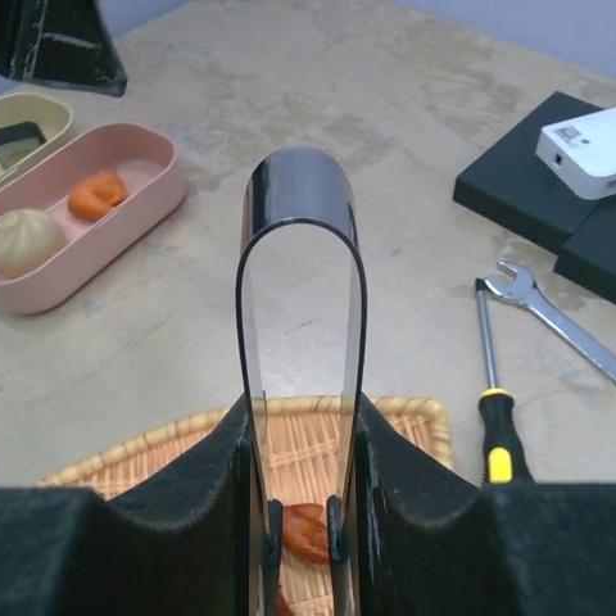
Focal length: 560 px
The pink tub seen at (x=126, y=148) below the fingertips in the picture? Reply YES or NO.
NO

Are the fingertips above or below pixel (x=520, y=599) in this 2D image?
above

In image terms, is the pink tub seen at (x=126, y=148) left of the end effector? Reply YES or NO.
YES

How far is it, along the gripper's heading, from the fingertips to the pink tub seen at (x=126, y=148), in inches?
14.4 inches

